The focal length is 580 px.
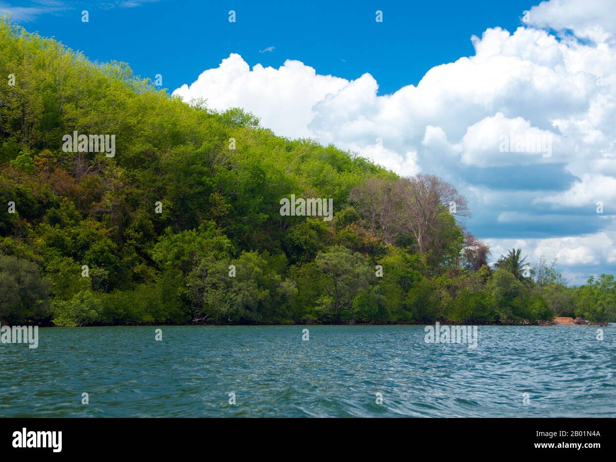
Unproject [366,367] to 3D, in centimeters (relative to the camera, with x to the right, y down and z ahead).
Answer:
(279, 655, 2768)

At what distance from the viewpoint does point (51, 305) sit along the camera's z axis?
183 ft

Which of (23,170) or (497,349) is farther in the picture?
(23,170)

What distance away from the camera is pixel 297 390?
20.2m

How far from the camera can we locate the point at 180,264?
71.0 metres

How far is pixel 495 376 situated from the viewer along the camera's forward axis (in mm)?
26026

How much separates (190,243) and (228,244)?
478 centimetres

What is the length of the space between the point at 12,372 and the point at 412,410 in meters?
16.1

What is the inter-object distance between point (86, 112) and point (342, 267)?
40488 millimetres

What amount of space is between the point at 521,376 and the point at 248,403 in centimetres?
1417

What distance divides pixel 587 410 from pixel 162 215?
66.1 meters

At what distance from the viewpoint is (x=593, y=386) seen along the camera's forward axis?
23.1 m

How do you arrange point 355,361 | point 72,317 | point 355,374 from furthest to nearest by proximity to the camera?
point 72,317 > point 355,361 > point 355,374

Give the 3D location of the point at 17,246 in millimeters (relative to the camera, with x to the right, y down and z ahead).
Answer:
(-28851, 1560, 57351)

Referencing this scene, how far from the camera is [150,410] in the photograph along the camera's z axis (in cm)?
1641

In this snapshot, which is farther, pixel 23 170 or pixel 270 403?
pixel 23 170

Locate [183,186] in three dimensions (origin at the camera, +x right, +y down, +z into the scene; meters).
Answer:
(-17.09, -6.03, 78.95)

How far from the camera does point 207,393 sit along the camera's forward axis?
19.4 metres

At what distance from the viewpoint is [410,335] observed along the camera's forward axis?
57.2 metres

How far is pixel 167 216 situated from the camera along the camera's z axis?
7751cm
